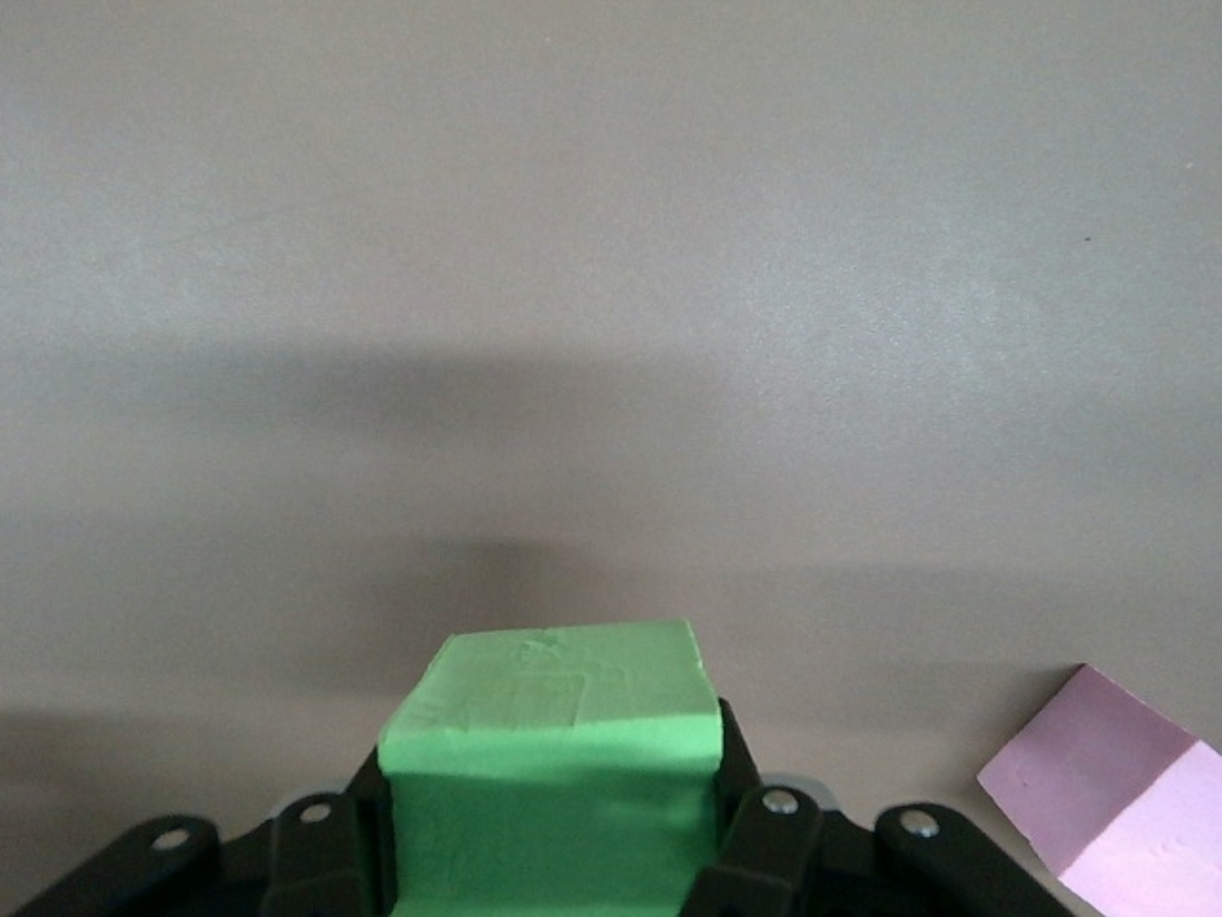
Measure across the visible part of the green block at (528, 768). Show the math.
True span: about 5.6 cm
Edge pixels: (382, 768), (716, 768)
Span in the image = 716 - 382 = 334 px
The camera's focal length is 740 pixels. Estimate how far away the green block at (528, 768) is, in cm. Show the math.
Distance = focal length * true span / span in the image = 740 * 5.6 / 334 = 12.4 cm
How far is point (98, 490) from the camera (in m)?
0.289
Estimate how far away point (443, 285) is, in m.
0.270
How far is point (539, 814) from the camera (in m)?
0.118
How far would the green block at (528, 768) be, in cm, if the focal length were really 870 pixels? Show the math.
Distance = focal length * true span / span in the image = 870 * 5.6 / 334 = 14.6 cm
